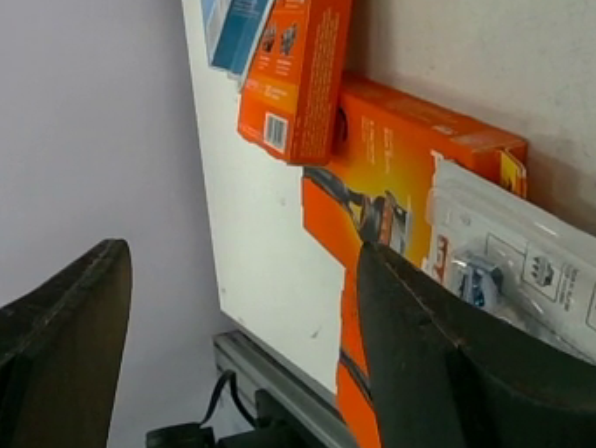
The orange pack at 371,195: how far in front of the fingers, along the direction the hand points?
Around 12.4 cm

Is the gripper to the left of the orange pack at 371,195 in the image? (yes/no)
Yes

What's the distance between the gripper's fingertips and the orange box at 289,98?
Around 22.1 cm

